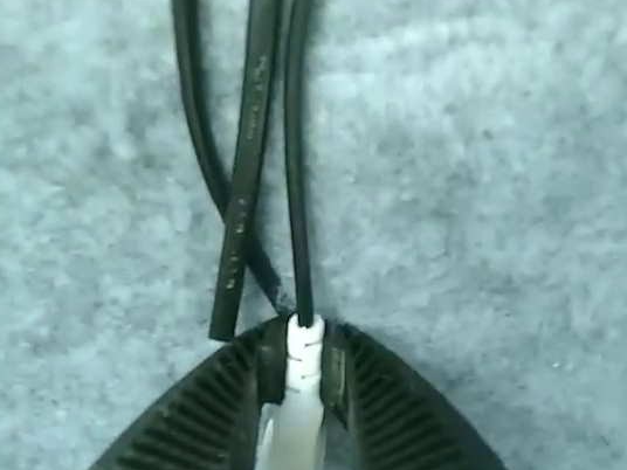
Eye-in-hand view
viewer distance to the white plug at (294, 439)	4.4 inches.
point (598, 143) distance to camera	3.7 inches.
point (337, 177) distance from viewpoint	3.9 inches.
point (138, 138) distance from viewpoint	3.9 inches.
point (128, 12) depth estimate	3.5 inches.
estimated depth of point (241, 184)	3.8 inches.
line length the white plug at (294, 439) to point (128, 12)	3.5 inches.
